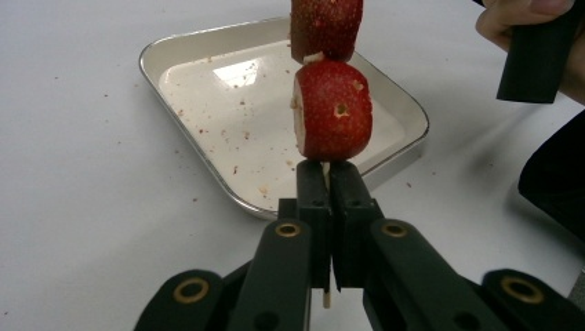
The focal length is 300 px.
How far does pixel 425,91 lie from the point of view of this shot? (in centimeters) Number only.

25.6

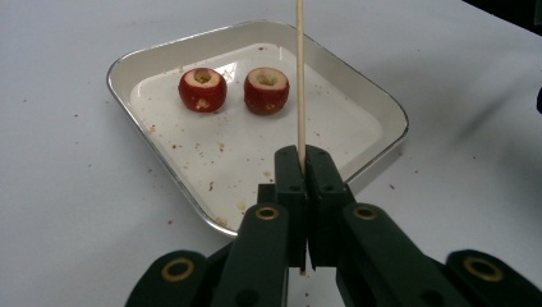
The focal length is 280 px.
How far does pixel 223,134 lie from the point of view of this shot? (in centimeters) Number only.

16.8

